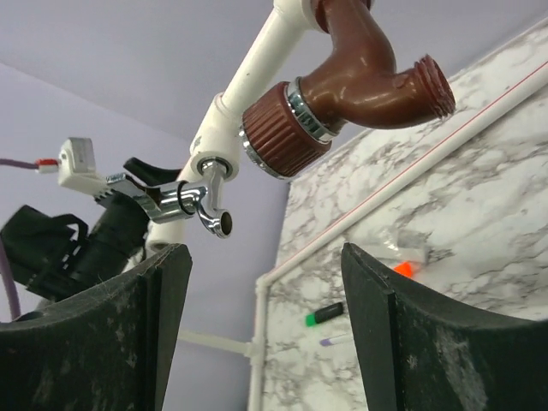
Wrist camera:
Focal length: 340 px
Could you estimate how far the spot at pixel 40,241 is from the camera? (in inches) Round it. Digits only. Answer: 14
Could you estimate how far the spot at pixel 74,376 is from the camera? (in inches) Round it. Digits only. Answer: 3
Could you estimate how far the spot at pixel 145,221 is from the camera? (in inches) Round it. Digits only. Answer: 16
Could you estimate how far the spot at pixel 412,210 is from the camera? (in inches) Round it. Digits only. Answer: 23
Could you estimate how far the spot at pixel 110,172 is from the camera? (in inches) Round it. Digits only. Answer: 34
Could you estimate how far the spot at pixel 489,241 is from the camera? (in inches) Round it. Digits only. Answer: 17
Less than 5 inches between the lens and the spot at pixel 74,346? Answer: yep
